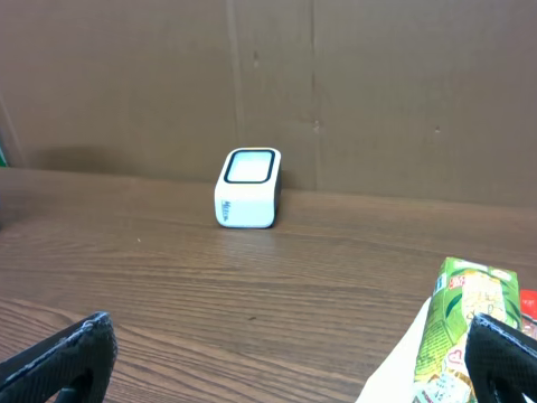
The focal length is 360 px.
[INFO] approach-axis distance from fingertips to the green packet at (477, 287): 14.0 centimeters
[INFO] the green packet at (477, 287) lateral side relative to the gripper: right
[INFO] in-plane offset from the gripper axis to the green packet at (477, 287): 13.5 centimeters to the right, 9.4 centimeters down
